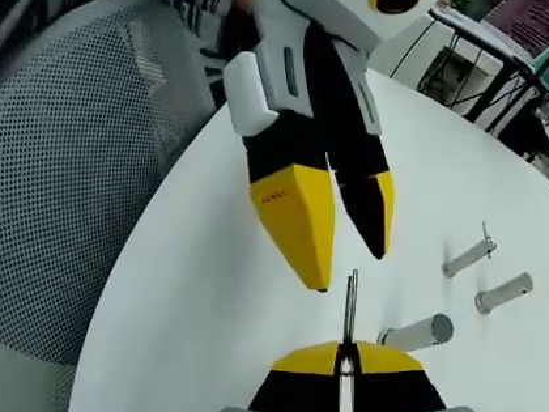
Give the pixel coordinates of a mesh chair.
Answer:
[41,200]

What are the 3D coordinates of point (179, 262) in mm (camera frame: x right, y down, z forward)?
(-74, 41, 199)

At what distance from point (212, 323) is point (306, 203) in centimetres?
12.9

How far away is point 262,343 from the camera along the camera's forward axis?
175mm

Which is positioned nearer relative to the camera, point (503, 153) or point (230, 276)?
point (230, 276)

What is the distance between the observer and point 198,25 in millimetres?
150

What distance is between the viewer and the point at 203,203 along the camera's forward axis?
0.232 metres

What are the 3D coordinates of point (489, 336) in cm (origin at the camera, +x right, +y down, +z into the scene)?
(21.1, 13.4, 19.2)

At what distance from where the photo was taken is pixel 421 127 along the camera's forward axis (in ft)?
1.216

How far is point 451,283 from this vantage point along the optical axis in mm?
223

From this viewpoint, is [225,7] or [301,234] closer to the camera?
[301,234]

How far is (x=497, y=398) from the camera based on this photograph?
0.152 meters

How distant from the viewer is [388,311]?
0.200 metres

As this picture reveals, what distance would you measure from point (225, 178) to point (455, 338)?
0.259 metres

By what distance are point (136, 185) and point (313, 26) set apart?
0.200 metres

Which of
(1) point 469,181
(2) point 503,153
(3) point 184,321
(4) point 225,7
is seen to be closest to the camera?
(4) point 225,7

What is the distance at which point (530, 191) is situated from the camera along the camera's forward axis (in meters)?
0.362

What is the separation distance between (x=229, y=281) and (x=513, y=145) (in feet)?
7.683
